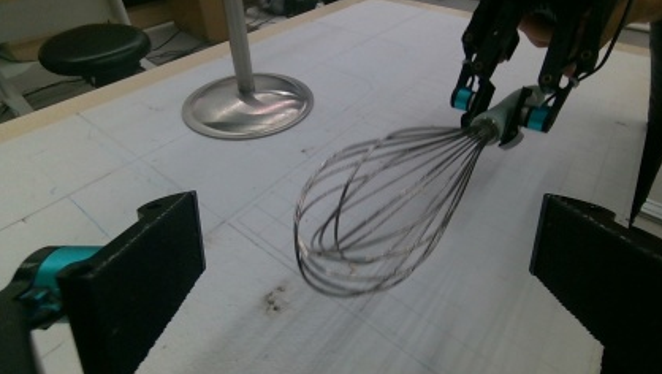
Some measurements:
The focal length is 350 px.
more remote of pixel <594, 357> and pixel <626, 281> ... pixel <594, 357>
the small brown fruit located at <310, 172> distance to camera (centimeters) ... No small brown fruit in view.
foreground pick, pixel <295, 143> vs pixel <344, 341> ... pixel <344, 341>
